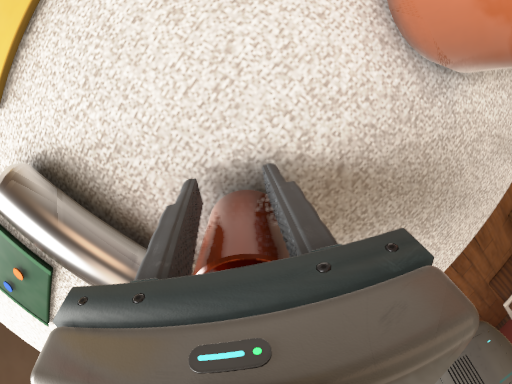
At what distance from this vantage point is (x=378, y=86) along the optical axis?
0.19m

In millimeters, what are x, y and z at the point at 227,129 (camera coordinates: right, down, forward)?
(-24, -52, 207)

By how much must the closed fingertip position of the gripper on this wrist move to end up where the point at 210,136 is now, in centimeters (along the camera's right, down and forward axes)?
(-1.9, -4.1, 0.1)

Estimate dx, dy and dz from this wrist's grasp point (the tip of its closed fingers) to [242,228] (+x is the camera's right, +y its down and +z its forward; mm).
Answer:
(11, 29, -46)

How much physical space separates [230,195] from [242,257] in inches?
3.59

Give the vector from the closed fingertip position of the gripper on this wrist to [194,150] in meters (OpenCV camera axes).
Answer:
(-0.033, -0.030, 0.005)

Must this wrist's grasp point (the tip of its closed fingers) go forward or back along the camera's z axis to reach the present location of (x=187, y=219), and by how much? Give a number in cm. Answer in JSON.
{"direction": "back", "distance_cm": 6.2}

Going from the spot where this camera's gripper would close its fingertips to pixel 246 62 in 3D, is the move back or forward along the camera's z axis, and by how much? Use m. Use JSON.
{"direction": "back", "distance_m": 0.022}

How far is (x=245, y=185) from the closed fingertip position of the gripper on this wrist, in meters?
0.02

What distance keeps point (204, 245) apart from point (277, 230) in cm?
5.1

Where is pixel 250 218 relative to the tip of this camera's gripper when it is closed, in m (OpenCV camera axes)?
(0.016, 0.024, -0.034)

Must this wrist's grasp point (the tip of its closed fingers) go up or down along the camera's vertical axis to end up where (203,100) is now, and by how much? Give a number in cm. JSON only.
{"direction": "up", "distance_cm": 6.9}

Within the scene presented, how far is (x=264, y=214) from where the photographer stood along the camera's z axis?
18.4cm

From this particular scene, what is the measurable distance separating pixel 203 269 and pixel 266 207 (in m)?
0.08

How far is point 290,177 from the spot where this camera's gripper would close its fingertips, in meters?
0.06

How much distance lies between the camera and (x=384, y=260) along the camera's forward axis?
68 mm

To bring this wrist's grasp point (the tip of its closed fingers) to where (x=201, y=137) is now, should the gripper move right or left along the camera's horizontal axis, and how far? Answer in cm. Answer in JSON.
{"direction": "left", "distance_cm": 2.6}

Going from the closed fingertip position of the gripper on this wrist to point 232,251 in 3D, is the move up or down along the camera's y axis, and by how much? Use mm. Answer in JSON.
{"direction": "down", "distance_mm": 39}

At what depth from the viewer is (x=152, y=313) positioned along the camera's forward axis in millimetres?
63

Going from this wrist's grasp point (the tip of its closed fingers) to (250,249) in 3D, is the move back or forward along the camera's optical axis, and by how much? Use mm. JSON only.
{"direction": "back", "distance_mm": 68}
